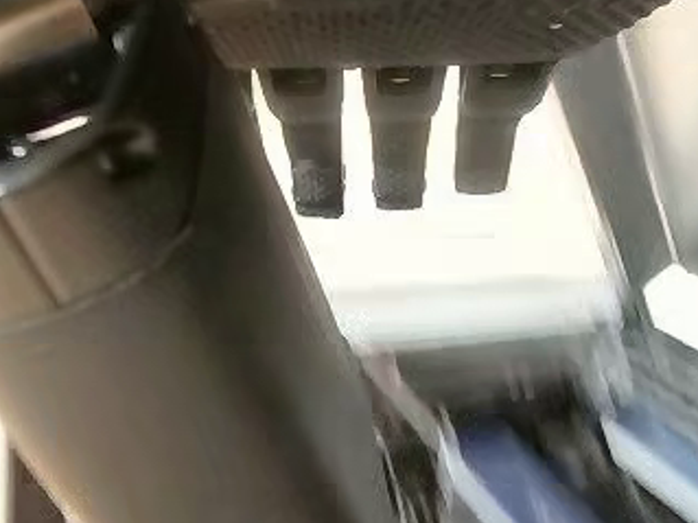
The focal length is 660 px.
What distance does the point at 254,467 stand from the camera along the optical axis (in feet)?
0.240

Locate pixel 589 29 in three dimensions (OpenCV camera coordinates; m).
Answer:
(0.027, -0.025, 0.078)

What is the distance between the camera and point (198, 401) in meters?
0.065

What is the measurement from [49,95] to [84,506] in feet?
0.151

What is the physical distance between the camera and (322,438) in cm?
8.0

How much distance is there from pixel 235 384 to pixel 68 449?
0.020m

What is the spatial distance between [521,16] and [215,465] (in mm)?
57

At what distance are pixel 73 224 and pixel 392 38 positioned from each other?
4.2cm

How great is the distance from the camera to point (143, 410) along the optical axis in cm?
6.5

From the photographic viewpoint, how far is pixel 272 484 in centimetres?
7.6

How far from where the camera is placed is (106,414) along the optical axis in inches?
2.57

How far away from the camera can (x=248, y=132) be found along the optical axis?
6.8 cm

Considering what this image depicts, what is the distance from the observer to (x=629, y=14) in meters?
0.074

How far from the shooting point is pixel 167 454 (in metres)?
0.068

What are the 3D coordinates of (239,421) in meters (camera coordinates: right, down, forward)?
(-0.012, 0.017, 0.069)

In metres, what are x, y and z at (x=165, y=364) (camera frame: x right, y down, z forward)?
(-0.018, 0.010, 0.062)

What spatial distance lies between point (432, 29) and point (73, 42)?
3.7 centimetres

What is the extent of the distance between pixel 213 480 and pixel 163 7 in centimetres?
4.8
